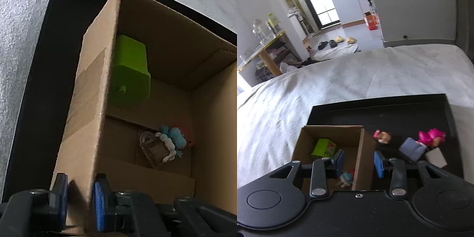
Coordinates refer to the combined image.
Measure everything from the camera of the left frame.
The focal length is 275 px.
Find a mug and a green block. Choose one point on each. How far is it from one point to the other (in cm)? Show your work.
Mug: pixel (166, 148), depth ≈ 25.2 cm
Green block: pixel (129, 74), depth ≈ 22.8 cm
Offset in the image plane ≈ 7.7 cm
Depth offset = 25.2 - 22.8 = 2.4 cm
Total distance = √(offset in the image plane² + depth offset²) = √(7.7² + 2.4²) = 8.1 cm
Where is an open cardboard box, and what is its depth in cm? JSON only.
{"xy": [221, 126], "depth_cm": 24.0}
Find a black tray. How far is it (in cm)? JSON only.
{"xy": [33, 104], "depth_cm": 24.8}
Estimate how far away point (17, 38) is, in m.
0.279
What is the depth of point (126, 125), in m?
0.266
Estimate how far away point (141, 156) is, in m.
0.258
